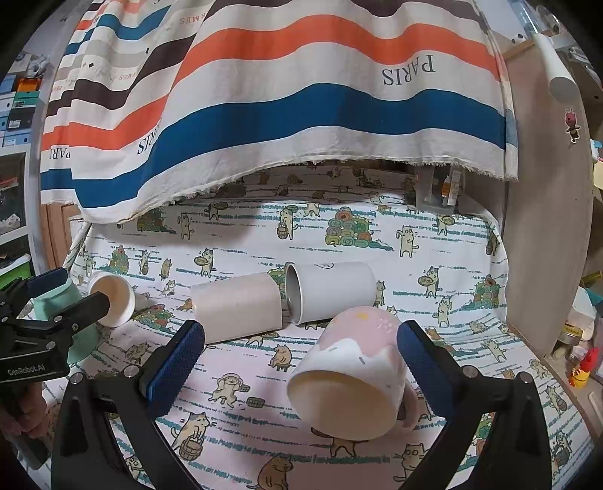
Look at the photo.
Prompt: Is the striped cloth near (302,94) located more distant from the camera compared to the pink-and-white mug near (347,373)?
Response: Yes.

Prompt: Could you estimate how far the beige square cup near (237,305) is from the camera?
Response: Around 0.245 m.

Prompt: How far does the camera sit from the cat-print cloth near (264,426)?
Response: Around 0.151 m.

